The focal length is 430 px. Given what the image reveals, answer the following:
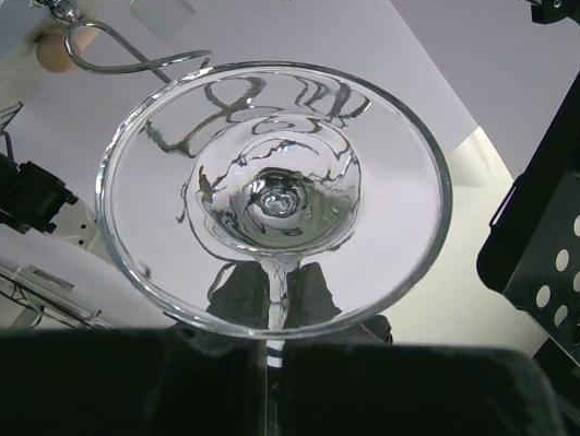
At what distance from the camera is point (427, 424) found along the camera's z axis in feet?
0.10

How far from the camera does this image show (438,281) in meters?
1.42

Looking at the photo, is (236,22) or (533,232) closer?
(533,232)

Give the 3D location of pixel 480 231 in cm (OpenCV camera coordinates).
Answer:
(63.1, 4.3, 139.9)

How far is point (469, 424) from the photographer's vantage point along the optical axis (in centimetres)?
3.0

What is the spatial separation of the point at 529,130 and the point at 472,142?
0.19 m

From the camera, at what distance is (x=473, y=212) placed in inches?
53.64

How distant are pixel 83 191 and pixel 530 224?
0.85 meters

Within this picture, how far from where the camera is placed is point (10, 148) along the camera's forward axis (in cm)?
84.1

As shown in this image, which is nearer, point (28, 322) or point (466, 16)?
point (466, 16)

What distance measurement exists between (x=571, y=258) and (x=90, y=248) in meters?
0.60

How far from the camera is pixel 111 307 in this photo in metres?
1.01

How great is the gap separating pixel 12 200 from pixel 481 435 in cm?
67.8

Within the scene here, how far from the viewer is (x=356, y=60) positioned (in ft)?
3.36

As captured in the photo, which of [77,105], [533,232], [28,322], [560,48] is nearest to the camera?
[533,232]

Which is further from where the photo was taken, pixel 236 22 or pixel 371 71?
pixel 371 71

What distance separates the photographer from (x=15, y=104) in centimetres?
74.4

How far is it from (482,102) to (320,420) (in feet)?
4.08

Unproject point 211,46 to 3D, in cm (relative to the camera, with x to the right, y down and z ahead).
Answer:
(-16.7, -36.4, 89.8)

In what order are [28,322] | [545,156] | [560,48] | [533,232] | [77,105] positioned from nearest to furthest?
[533,232], [545,156], [560,48], [77,105], [28,322]

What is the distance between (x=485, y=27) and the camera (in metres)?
0.86

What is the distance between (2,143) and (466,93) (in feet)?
3.60

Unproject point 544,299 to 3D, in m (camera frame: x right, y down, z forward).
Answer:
(0.249, 0.080, 0.410)
